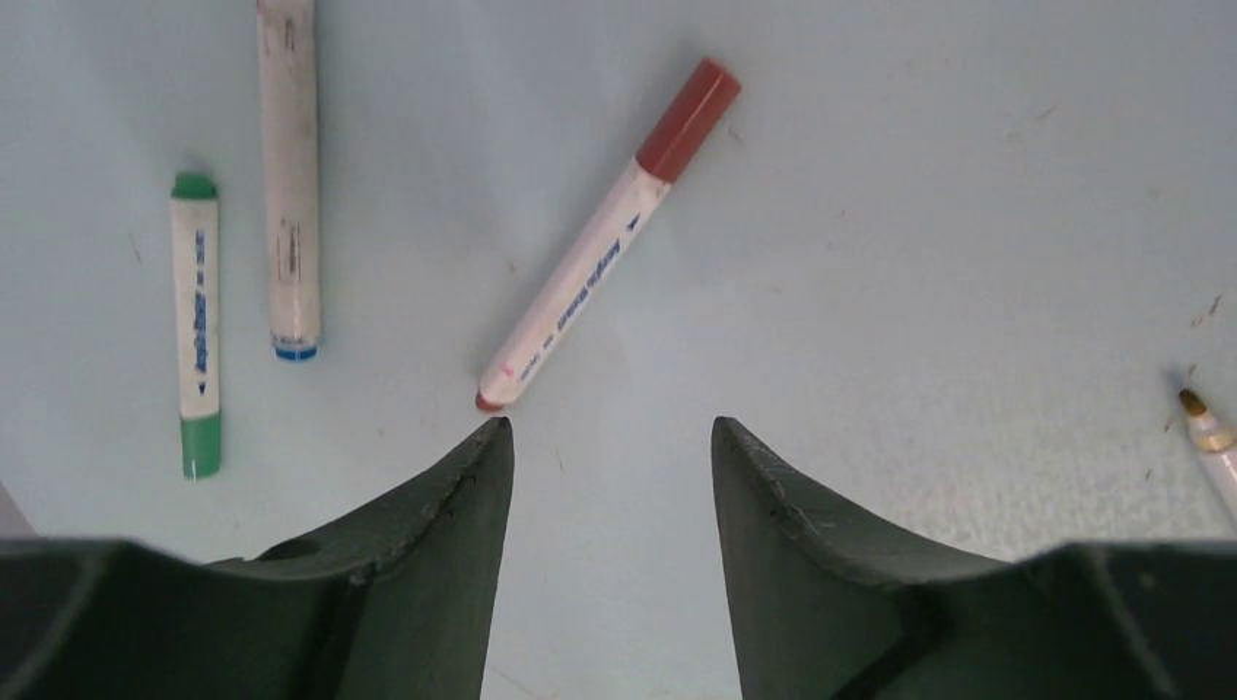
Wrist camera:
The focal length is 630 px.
- the small red cap at (711, 91) physical width: 1.2 centimetres
- the small red cap at (711, 91) actual length: 3.1 centimetres
- the green marker at (194, 197) distance from viewpoint: 20.5 centimetres
- the white marker at (289, 101) vs the small red cap at (711, 91) nearer: The small red cap
